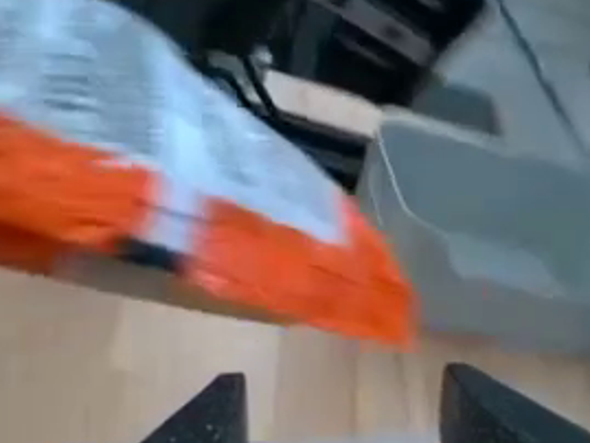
Prompt: nearer the camera? the spot at [209, 123] or the packet near [9, 139]
Response: The closer one is the packet near [9, 139].

Prompt: nearer the camera? the spot at [477, 233] or the spot at [382, 200]
Response: The closer one is the spot at [382, 200].

Prompt: nearer the camera? the spot at [1, 9] or the spot at [211, 439]
Response: The closer one is the spot at [211, 439].

Prompt: nearer the camera? the spot at [121, 413] or the spot at [196, 132]
Response: The closer one is the spot at [196, 132].

Prompt: Estimate the real-world distance between the spot at [121, 413] and the spot at [209, 123]. Roughly is fine.
Response: Roughly 26 cm in a straight line.

Prompt: What's the length of the vector from the spot at [477, 233] to the packet near [9, 139]? Roughly is fine.
Response: They're about 51 cm apart.

Prompt: Measure the straight-line distance from the spot at [1, 9] to the spot at [211, 439]. Roughly is fine.
Response: Roughly 7 cm in a straight line.

